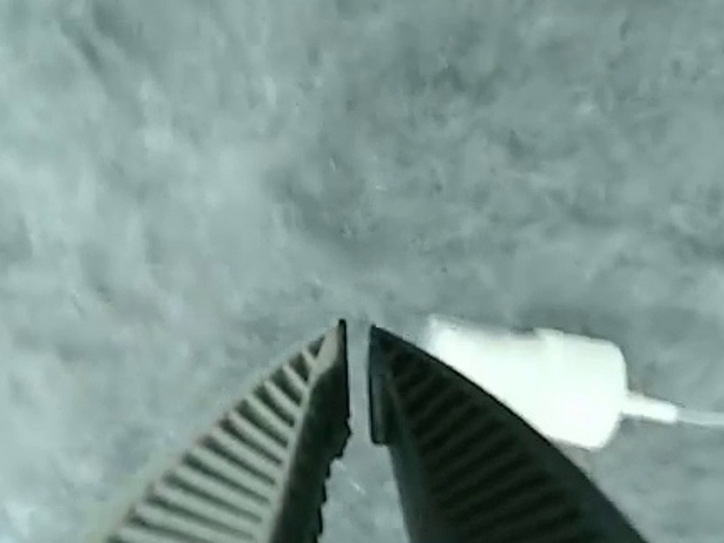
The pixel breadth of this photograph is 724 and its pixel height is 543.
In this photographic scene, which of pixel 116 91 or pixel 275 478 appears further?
pixel 116 91

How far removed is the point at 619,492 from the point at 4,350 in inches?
5.73

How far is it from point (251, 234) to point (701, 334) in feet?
0.336

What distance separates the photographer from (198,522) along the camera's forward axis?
9.2 cm

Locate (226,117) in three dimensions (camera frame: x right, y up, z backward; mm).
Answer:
(-27, 31, -157)

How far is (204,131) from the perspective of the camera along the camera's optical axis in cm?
15.8

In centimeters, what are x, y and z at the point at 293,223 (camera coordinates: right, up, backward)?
(-1.5, 1.0, -16.3)

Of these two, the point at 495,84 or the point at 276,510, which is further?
the point at 495,84

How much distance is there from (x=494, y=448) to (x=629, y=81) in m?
0.086

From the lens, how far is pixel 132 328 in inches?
6.81

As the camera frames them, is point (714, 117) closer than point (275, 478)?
No

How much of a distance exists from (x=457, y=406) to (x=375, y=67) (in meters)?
0.074

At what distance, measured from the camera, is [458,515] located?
93 millimetres

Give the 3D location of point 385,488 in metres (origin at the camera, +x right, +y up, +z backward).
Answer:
(0.006, -0.051, -0.176)

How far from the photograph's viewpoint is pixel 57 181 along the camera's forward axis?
0.163 meters

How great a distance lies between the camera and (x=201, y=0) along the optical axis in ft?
0.492

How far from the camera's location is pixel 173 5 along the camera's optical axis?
15.1 cm

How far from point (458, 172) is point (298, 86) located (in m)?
0.037

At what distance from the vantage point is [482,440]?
0.342 ft

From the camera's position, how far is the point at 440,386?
11.8 cm
